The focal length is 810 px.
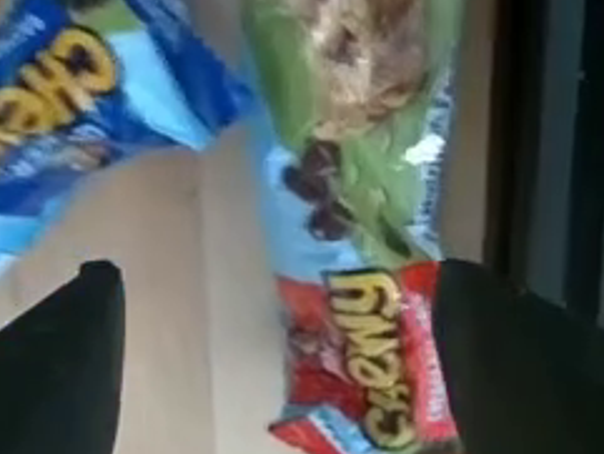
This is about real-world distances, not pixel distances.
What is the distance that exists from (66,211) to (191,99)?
3.8 centimetres

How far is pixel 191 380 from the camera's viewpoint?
0.160 m

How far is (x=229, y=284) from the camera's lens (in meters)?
0.154

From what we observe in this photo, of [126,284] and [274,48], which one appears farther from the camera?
[126,284]

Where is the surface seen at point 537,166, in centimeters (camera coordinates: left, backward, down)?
(-4.0, -14.4, -1.1)

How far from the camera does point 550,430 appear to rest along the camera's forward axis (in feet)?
0.273

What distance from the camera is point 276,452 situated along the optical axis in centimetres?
16.8

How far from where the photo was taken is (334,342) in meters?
0.139

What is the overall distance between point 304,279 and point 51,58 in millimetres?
53

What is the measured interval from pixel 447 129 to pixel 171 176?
49 millimetres

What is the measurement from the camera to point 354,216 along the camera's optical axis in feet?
0.430

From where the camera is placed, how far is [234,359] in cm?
16.0

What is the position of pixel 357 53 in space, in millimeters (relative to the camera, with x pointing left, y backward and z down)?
(-8, -126, -27)

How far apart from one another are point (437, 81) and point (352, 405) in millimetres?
56

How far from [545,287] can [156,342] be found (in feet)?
0.235

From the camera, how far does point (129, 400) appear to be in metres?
0.159

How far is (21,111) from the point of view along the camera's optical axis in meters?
0.112

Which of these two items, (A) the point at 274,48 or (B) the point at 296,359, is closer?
(A) the point at 274,48

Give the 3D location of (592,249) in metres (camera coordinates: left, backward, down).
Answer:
(-0.051, -0.150, 0.004)

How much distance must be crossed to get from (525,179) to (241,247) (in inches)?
2.04
